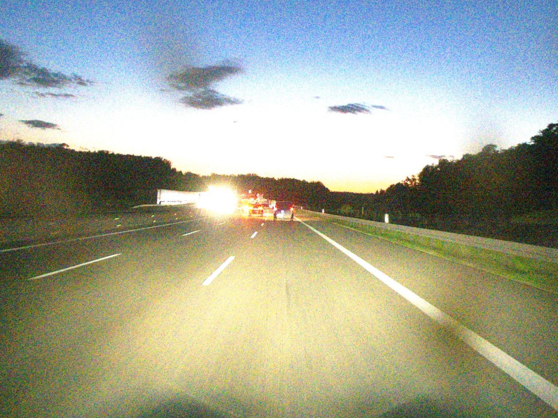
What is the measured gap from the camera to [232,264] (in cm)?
1572

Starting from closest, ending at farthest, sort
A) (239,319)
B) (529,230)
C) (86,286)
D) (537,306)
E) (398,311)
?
(239,319) < (398,311) < (537,306) < (86,286) < (529,230)

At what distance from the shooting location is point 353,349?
6.42 metres

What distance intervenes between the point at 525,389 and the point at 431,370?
0.88 meters

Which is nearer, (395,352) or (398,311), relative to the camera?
(395,352)

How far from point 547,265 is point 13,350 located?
42.5 ft

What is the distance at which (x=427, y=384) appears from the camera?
17.2ft

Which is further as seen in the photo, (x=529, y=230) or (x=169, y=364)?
(x=529, y=230)

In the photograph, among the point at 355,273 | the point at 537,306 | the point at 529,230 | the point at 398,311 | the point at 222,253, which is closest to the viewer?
the point at 398,311

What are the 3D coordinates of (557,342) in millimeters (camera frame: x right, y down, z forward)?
(3324, 1521, 6894)

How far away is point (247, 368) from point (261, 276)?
24.6ft

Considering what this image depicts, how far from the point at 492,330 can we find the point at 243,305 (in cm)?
379

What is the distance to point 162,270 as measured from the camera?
13912 millimetres

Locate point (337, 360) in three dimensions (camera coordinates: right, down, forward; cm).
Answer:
(59, 147, 597)

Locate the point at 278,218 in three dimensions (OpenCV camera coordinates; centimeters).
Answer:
(-4, 91, 5723)

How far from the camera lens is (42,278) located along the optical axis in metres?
12.1

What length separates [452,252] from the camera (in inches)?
834

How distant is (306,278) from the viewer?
13.0m

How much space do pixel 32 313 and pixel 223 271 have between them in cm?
614

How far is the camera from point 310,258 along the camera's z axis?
58.9 ft

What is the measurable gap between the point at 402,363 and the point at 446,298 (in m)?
4.69

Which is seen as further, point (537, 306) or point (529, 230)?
point (529, 230)

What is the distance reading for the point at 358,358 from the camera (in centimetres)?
605
